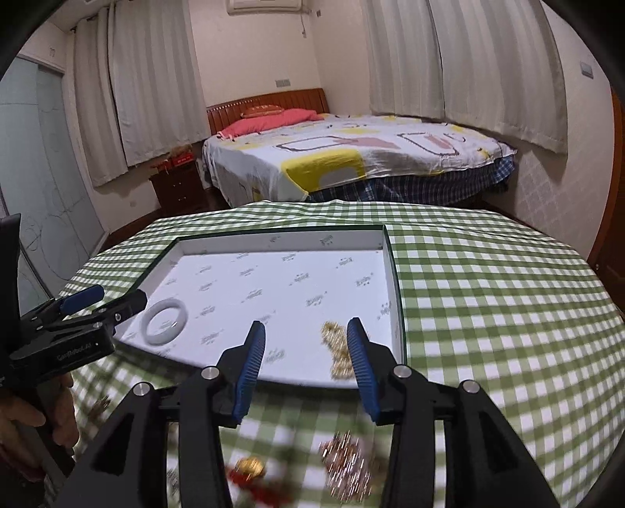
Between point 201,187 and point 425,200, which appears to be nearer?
point 425,200

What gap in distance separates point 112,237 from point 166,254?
95.78 inches

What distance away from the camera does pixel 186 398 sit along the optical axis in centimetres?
6.2

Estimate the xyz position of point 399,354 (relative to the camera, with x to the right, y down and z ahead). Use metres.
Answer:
(0.072, 0.065, 0.163)

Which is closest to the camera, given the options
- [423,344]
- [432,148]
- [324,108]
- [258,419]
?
[258,419]

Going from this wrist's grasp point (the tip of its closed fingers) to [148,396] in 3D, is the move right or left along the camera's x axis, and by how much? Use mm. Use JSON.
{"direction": "left", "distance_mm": 53}

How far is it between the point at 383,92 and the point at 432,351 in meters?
2.11

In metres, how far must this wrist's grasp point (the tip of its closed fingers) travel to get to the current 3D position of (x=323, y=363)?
0.08

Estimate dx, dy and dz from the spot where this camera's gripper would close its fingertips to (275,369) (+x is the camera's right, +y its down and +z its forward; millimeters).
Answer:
(-26, 51, 64)

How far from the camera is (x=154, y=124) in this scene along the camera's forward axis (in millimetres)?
1651

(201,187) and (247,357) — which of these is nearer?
(247,357)

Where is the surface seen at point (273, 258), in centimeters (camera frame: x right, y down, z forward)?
(-4.2, -1.3, 32.5)

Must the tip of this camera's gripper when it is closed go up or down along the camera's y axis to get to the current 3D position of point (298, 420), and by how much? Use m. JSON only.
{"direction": "down", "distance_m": 0.079}

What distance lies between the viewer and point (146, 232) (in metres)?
0.58

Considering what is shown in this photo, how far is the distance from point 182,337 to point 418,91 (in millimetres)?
1922

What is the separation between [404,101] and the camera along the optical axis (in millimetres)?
1379

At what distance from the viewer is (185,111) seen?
5.707ft

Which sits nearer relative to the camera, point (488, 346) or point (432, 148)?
point (488, 346)

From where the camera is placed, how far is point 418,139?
775mm

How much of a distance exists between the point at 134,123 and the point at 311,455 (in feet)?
8.49

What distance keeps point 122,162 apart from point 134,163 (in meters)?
0.14

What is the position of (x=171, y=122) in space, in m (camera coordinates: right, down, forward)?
(-1.285, -1.408, 1.733)

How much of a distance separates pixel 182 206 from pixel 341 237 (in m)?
2.11

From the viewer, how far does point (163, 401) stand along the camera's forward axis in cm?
6.4

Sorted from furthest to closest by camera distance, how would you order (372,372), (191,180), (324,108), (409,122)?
(324,108) > (191,180) > (409,122) > (372,372)

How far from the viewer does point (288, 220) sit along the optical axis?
388mm

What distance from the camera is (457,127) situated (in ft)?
3.52
